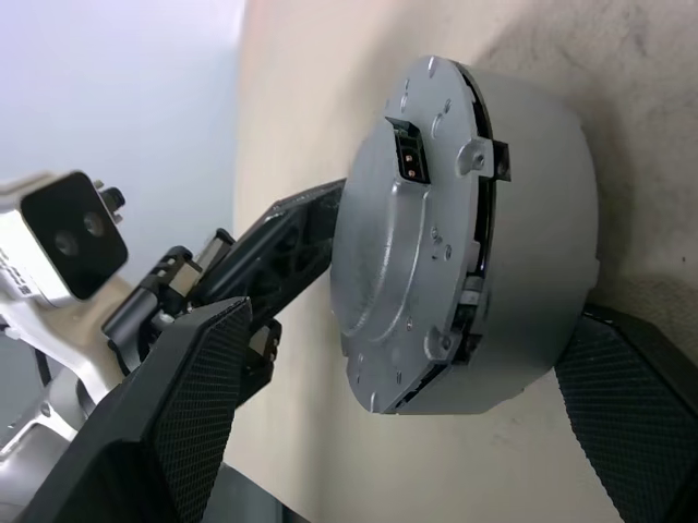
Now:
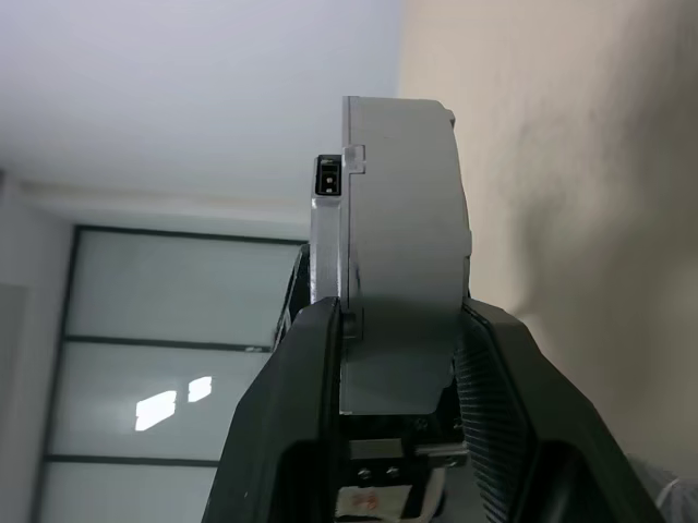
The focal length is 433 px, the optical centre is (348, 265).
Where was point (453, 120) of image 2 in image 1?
moved
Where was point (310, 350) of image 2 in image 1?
on the gripper
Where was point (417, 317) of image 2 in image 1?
moved
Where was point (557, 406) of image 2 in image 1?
on the gripper
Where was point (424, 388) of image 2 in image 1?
on the gripper
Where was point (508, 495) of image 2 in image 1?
on the gripper
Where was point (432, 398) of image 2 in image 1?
on the gripper
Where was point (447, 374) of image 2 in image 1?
on the gripper
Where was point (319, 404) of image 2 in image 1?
on the gripper
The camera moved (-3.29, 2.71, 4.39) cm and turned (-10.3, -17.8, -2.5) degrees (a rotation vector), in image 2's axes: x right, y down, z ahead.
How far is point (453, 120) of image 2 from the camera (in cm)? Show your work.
Same point in image 1: it moved, so can't triangulate
Depth ≈ 10.7 cm
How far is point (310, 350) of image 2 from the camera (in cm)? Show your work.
Same point in image 1: it moves with the camera, so can't triangulate
Depth ≈ 7.3 cm
